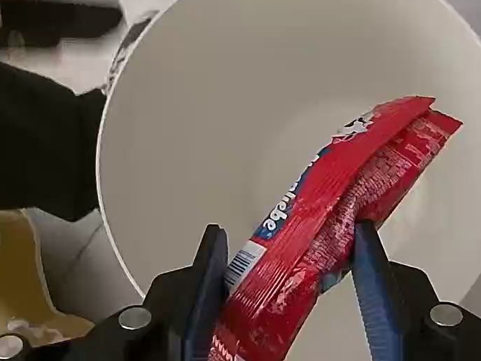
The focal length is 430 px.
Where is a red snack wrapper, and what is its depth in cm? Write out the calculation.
Location: (361, 174)
Edges: (271, 212), (346, 269)
Apparent size = √((346 − 271)² + (269 − 212)²) = 94 px
Physical size ≈ 2.7 cm
Distance = focal length × physical size ÷ apparent size = 430 × 2.7 ÷ 94 = 12.4 cm
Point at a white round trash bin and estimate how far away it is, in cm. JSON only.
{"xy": [279, 48], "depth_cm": 36.0}
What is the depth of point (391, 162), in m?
0.129
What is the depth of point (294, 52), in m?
0.372
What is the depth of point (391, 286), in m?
0.089
